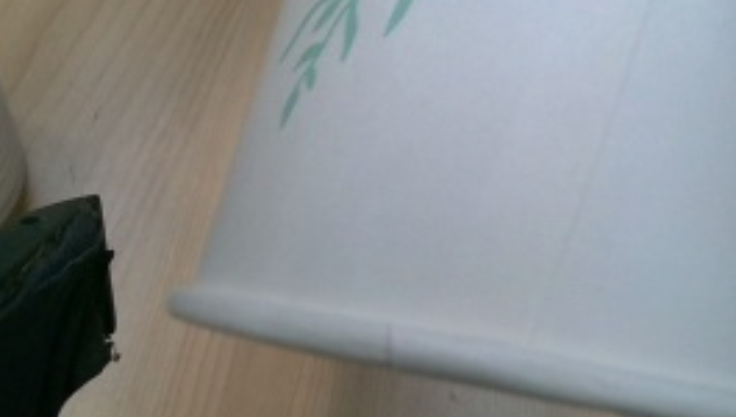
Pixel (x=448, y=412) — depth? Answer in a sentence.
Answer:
The distance from the camera to pixel (x=448, y=412) comes out to 0.199m.
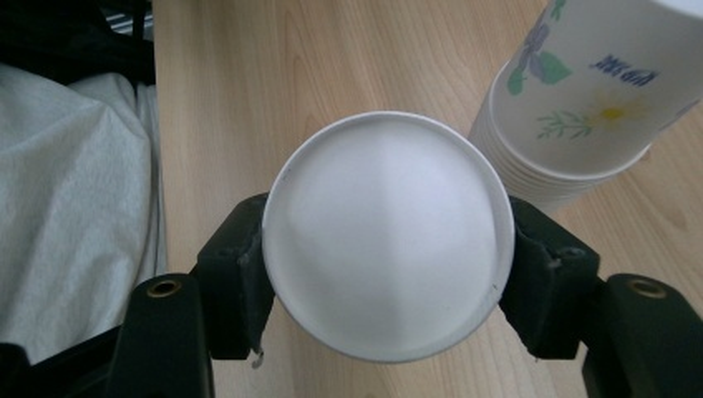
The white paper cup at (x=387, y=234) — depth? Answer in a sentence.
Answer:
The distance from the camera to the white paper cup at (x=387, y=234) comes out to 0.082m.
